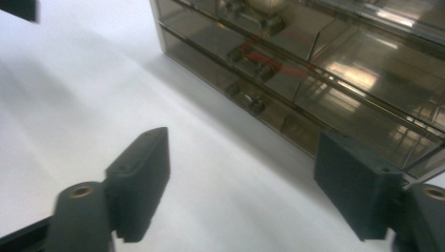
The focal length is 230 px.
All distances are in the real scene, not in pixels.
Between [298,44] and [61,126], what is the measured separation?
19.6 cm

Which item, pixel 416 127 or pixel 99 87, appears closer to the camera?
pixel 416 127

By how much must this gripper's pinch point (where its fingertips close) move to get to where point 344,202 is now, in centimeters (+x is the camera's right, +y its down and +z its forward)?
(3.5, 2.1, -3.1)

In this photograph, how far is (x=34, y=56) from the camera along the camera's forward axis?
0.808ft

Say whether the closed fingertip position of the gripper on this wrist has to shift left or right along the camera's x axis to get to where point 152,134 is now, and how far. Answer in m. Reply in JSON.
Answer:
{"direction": "left", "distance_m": 0.036}

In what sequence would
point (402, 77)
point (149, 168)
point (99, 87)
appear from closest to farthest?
point (149, 168), point (402, 77), point (99, 87)

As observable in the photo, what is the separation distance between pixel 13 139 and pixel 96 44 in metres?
0.13

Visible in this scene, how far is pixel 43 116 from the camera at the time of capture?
19.9 cm

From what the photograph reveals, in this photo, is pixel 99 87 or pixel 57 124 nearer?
pixel 57 124

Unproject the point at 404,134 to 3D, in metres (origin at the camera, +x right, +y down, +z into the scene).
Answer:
(0.092, 0.004, 0.114)

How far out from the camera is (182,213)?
151mm

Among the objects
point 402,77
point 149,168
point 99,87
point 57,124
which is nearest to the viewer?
point 149,168

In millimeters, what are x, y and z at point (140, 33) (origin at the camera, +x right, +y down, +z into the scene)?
(-95, -109, 267)

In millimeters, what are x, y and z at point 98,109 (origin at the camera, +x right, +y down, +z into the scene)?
(-111, -14, 203)

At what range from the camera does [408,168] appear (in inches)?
4.82

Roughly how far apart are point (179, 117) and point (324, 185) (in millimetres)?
134

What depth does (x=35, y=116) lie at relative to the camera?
0.20 m

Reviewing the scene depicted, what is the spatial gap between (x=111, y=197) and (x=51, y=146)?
16.1cm

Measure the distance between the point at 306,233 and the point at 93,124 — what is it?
0.18m

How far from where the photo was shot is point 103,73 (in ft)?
0.75

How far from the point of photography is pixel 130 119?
19.6 centimetres

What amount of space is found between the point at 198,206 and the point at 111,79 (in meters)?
0.15

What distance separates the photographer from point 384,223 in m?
0.07

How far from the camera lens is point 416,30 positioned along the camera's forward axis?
0.09 meters

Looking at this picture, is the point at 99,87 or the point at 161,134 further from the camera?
the point at 99,87

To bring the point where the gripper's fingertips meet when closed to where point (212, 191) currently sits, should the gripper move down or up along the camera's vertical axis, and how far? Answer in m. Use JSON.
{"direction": "down", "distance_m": 0.039}

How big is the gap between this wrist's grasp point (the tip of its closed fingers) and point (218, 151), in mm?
67
